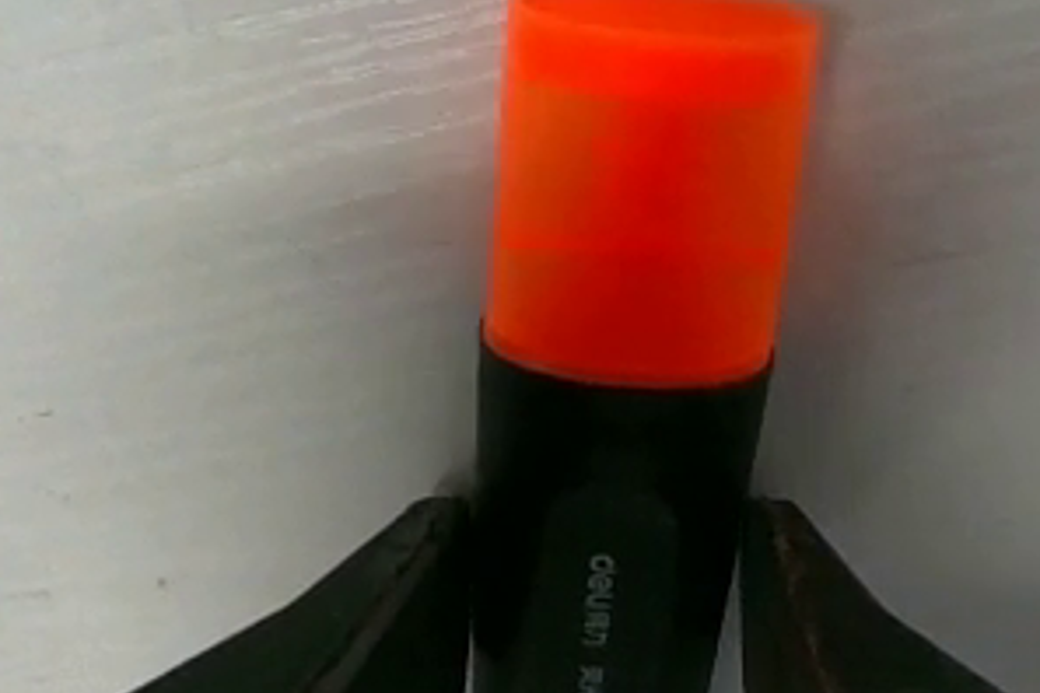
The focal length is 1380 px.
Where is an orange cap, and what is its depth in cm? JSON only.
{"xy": [656, 96], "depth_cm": 11.1}
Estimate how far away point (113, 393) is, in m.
0.14
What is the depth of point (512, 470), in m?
0.13
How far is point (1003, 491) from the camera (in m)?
0.15
